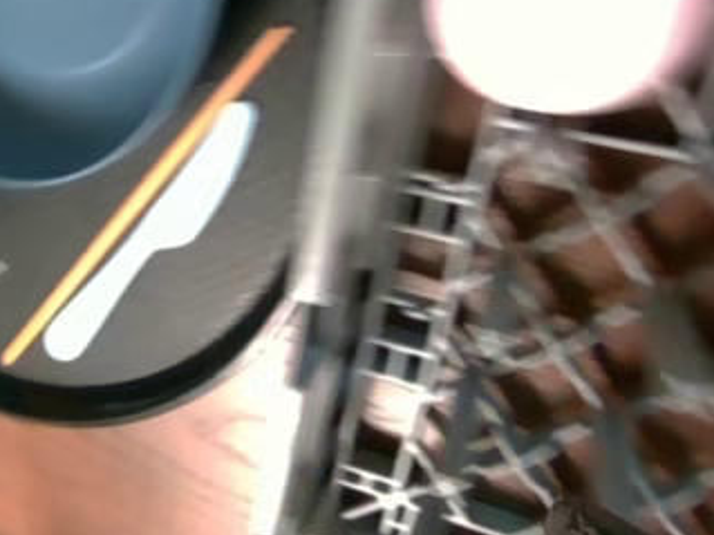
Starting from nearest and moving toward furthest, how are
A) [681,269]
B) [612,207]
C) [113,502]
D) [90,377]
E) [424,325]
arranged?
[612,207] < [681,269] < [424,325] < [90,377] < [113,502]

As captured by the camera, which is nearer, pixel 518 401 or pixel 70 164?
pixel 70 164

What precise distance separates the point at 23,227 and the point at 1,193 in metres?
0.021

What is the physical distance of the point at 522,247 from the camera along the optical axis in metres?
0.297

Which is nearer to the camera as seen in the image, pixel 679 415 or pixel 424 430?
pixel 679 415

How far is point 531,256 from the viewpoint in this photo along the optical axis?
0.990ft

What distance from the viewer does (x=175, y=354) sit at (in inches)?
14.05

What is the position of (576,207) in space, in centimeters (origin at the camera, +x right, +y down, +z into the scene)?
(8.0, -2.2, 29.3)

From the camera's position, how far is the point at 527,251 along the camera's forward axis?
29.3cm

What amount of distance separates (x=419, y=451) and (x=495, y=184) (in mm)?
120

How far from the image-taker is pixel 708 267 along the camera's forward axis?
287mm

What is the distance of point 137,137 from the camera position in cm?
27.2

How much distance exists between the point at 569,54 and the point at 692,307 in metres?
0.151

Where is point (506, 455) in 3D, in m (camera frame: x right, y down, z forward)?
(0.060, 0.078, 0.311)

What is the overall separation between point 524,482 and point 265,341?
0.123 metres

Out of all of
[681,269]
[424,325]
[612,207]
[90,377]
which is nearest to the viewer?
[612,207]

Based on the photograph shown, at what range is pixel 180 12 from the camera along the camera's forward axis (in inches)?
11.55

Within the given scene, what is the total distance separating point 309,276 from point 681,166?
0.137 m

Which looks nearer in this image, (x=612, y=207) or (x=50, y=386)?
(x=612, y=207)

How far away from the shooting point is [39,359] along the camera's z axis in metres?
0.378

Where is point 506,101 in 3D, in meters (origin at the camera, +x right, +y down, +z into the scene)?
(0.036, -0.041, 0.192)

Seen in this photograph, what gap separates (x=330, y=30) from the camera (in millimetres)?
291

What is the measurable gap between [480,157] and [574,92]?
10.1 centimetres
